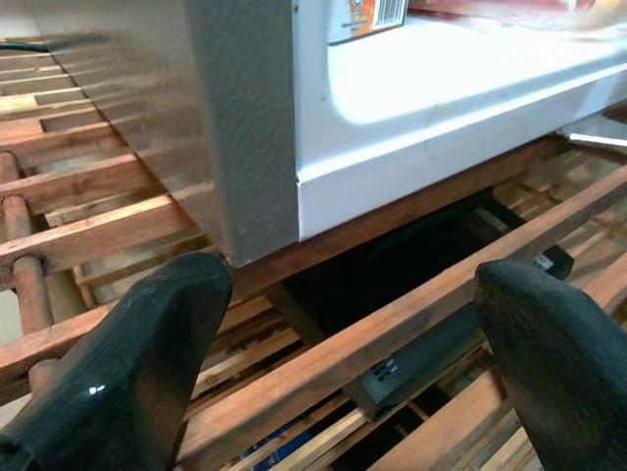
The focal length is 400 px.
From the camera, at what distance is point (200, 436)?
79 mm

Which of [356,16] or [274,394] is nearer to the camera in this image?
[274,394]

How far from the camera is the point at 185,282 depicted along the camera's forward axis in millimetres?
77

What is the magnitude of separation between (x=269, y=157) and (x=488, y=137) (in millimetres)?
106

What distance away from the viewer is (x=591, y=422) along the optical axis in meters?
0.06

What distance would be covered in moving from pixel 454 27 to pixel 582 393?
23.0 cm

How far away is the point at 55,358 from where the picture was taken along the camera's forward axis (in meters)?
0.10

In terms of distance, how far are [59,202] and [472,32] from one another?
23.1 cm

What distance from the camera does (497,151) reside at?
0.563 feet

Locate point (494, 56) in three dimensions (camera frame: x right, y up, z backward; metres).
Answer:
(0.083, 0.084, -0.188)

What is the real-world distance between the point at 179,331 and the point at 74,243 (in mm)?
90

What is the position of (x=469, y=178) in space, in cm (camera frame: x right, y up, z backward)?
(6.8, 2.5, -17.8)

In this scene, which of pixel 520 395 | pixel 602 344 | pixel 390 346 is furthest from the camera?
pixel 390 346

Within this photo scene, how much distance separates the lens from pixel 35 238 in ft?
0.44

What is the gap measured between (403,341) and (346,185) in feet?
0.16

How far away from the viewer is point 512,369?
0.09 m

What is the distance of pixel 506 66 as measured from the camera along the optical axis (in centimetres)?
17.6

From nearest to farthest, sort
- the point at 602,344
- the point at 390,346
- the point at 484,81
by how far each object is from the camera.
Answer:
1. the point at 602,344
2. the point at 390,346
3. the point at 484,81

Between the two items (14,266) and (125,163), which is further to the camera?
(125,163)

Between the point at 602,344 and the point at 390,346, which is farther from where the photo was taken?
the point at 390,346

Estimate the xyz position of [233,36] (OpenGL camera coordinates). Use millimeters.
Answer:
(-16, 38, -76)

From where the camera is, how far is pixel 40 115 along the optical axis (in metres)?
0.22

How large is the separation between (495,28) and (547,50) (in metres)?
0.04
